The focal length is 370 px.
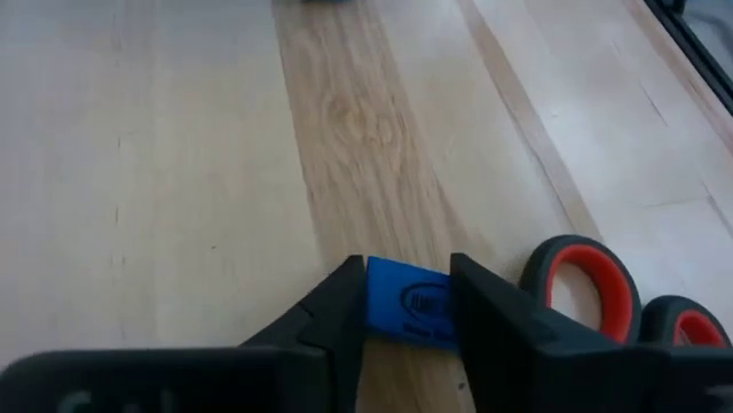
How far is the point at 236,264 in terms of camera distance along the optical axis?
0.348 feet

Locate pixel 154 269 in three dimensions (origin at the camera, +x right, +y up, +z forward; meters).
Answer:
(-0.059, -0.016, 0.100)

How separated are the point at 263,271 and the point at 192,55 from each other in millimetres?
82

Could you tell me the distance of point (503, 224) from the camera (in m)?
0.137

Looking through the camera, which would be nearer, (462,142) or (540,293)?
(540,293)

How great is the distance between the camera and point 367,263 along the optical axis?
11.9 centimetres

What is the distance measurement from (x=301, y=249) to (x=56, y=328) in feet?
0.207

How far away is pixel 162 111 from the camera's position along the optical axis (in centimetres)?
11.9

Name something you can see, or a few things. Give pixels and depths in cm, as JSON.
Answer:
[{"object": "small blue eraser", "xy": [409, 312], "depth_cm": 10.8}, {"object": "red-handled scissors", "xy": [584, 286], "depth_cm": 13.6}]

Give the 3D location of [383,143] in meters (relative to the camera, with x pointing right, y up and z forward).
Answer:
(0.005, 0.025, 0.139)

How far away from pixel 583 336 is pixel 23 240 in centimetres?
13.1

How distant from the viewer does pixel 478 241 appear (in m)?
0.130

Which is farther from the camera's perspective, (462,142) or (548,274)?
(462,142)

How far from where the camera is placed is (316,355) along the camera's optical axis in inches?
2.12

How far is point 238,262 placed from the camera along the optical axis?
0.349 feet

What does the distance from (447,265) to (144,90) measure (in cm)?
11.6

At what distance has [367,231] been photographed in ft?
0.406

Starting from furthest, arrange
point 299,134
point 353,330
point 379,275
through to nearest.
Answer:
point 299,134 → point 379,275 → point 353,330
